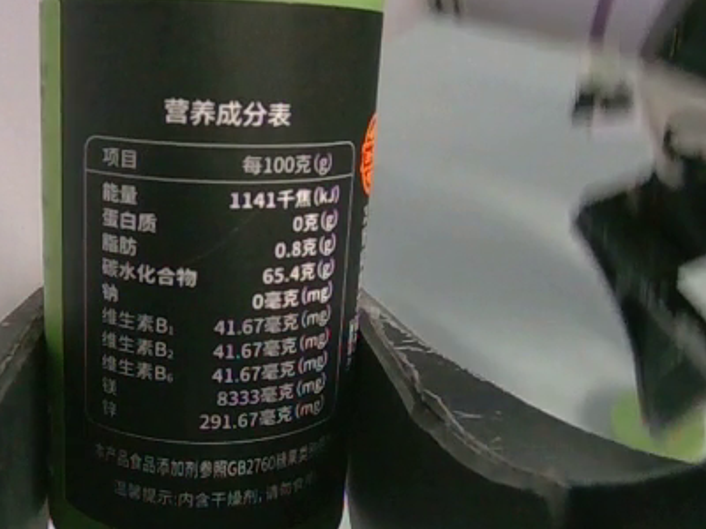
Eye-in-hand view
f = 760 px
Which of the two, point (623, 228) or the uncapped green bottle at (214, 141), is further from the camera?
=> point (623, 228)
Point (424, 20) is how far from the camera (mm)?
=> 894
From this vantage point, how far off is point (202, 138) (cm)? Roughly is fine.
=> 9
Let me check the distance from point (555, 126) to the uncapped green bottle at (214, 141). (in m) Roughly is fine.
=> 0.67
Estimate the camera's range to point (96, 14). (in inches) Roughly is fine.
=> 3
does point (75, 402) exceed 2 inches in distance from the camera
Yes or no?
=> Yes
